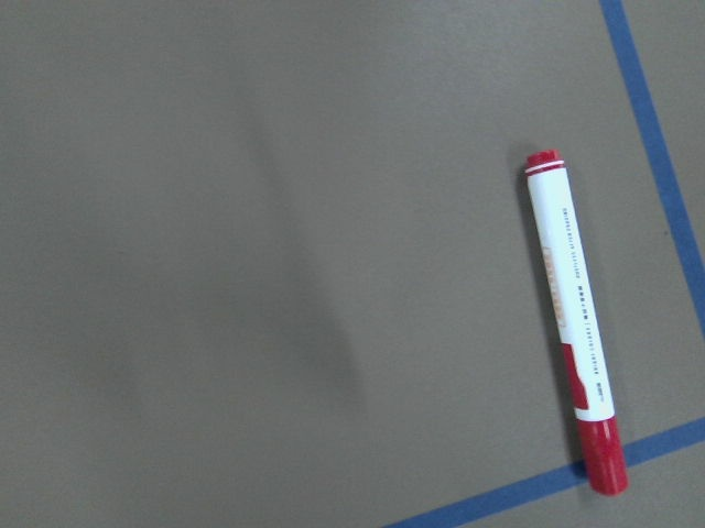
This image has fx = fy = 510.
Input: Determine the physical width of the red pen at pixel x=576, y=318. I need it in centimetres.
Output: approx. 1.6 cm
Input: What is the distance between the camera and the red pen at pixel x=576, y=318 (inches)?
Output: approx. 8.4 in
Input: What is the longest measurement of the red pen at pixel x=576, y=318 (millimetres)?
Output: approx. 151 mm
